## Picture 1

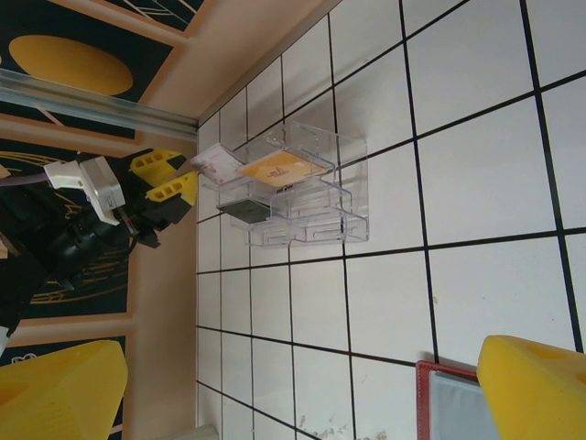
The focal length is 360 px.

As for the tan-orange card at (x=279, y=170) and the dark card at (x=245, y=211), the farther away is the dark card.
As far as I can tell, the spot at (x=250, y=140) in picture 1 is 22.4 inches from the camera.
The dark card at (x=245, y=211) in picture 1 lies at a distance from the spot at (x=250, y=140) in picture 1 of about 7.0 inches.
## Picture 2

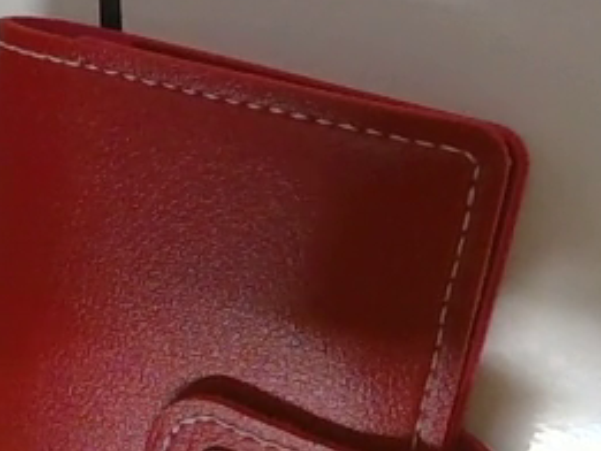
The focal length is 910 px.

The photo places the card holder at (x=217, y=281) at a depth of 4.6 inches.
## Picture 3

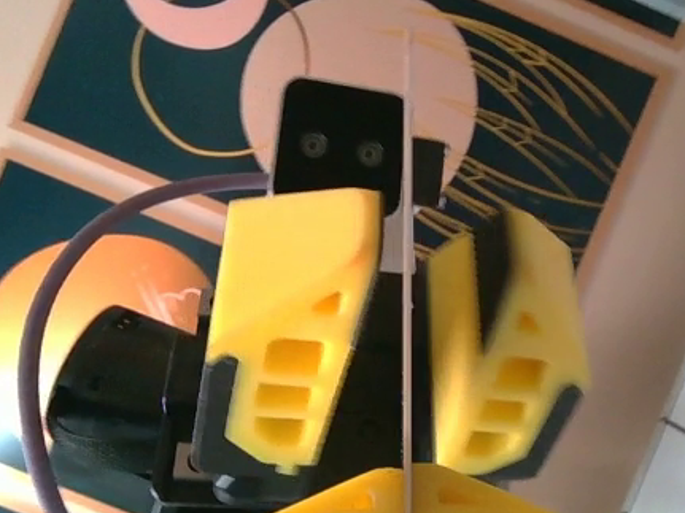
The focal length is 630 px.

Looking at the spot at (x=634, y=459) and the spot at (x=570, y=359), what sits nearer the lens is the spot at (x=570, y=359).
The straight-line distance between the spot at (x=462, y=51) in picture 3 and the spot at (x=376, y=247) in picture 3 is 24.3 inches.
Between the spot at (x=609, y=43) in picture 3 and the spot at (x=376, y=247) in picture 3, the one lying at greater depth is the spot at (x=609, y=43) in picture 3.
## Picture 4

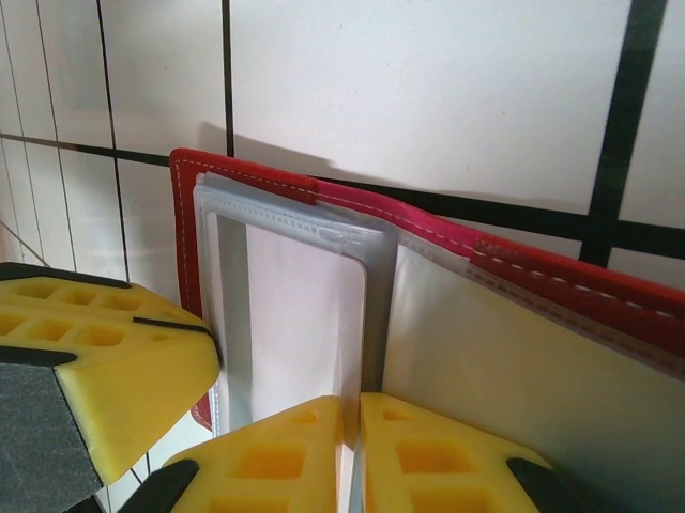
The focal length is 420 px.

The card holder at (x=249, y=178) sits 4.2 inches from the camera.
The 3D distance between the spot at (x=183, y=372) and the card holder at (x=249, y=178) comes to 2.2 inches.
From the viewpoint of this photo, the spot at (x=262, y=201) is 3.9 inches away.
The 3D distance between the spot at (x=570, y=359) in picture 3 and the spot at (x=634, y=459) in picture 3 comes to 22.7 inches.
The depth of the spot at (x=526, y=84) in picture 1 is 10.1 inches.
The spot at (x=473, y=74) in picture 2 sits 4.5 inches from the camera.
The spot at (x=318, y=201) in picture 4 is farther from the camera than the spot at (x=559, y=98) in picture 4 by 1.3 inches.
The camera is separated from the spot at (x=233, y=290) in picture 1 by 22.9 inches.
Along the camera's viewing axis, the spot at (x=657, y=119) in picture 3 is 25.8 inches out.
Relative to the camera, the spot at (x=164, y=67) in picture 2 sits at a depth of 4.5 inches.
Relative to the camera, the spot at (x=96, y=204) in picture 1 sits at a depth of 14.0 inches.
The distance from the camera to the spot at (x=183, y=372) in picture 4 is 4.6 inches.
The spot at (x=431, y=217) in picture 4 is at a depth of 3.0 inches.
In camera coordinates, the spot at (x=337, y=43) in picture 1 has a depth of 16.6 inches.
